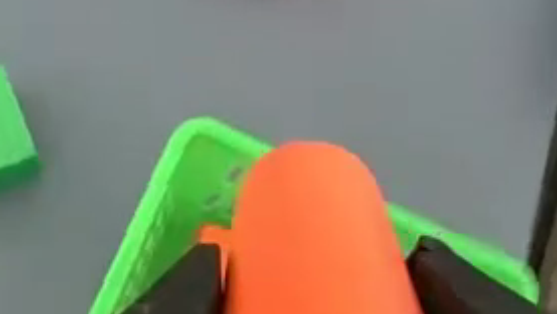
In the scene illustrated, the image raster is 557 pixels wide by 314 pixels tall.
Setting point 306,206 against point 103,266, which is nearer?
point 306,206

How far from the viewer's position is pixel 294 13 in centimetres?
26.5

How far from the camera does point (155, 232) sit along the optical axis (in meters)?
0.187

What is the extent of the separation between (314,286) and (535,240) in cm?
22.0

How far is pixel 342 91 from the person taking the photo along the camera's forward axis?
0.265 metres

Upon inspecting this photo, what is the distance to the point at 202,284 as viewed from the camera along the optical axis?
0.088 meters

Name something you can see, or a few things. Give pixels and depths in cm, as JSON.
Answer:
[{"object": "salmon-orange block", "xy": [312, 300], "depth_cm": 8.3}]

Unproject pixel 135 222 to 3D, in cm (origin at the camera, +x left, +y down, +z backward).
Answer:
(3.8, 1.7, -17.2)

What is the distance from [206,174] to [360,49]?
0.349ft

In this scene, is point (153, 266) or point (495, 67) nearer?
point (153, 266)

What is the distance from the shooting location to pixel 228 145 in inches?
7.40

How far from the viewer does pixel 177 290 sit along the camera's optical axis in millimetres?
86

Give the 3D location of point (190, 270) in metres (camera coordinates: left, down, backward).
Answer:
(0.013, 0.016, -0.094)

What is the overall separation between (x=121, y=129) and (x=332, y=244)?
0.509ft

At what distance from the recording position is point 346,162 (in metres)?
0.129

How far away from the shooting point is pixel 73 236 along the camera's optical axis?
224 millimetres

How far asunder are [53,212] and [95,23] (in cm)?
7.2

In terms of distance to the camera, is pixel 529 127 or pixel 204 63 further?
pixel 529 127
